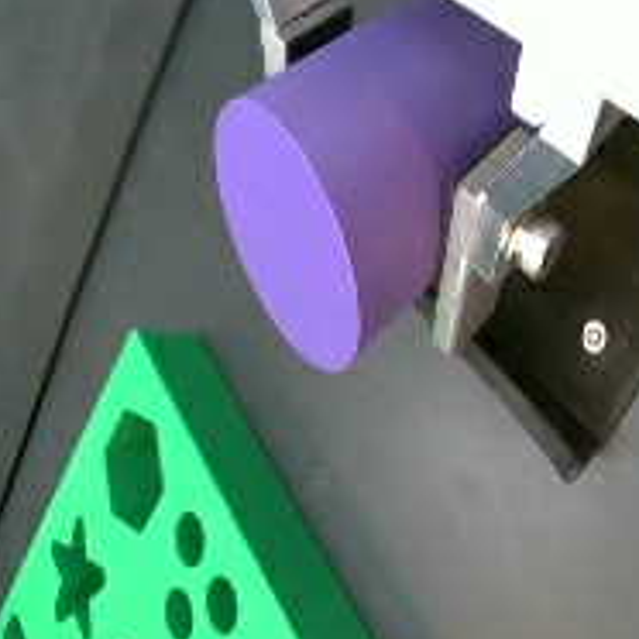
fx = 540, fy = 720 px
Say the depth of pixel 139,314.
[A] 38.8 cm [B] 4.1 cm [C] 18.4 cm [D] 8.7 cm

[A]

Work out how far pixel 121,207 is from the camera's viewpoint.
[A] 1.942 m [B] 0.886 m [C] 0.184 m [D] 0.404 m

[D]

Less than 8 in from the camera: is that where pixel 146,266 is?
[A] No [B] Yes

[A]

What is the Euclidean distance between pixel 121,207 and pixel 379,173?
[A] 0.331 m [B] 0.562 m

[A]

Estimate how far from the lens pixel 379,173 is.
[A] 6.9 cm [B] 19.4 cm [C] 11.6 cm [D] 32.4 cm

[C]

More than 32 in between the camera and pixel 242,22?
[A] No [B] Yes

[A]

